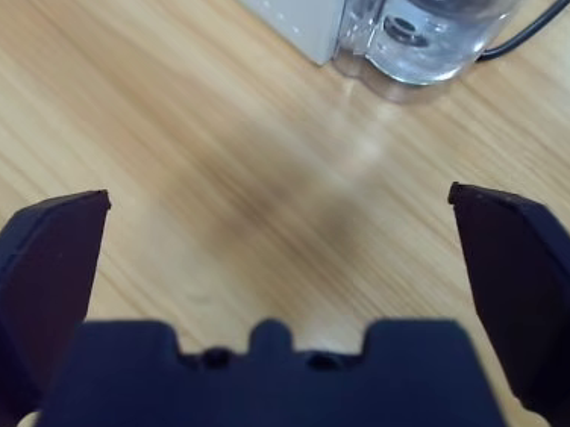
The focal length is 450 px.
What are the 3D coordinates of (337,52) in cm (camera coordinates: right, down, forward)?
(3.1, -9.6, 26.9)

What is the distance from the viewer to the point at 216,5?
0.953ft

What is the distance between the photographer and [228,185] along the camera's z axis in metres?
0.268

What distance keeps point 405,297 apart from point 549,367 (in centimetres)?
17.7

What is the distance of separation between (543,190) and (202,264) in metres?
0.205

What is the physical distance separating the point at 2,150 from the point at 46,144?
1.07 inches

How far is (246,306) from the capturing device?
25.5 cm

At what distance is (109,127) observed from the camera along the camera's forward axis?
273 millimetres

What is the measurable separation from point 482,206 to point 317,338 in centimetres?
16.3

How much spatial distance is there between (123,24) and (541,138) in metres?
0.269

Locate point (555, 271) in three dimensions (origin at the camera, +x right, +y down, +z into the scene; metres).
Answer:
(0.048, 0.010, 0.081)

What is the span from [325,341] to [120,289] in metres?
0.120

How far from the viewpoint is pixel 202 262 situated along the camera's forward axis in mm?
259

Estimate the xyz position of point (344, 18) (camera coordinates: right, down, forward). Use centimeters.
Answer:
(3.1, -10.2, 23.7)

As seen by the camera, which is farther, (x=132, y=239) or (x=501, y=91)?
(x=501, y=91)

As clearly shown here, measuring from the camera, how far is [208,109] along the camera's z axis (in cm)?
27.6

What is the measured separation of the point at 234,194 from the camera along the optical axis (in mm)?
267

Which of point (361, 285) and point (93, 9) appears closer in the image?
point (361, 285)

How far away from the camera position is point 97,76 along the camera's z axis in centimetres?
27.9

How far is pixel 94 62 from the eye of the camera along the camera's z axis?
0.922 ft

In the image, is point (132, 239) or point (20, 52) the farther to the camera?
point (20, 52)
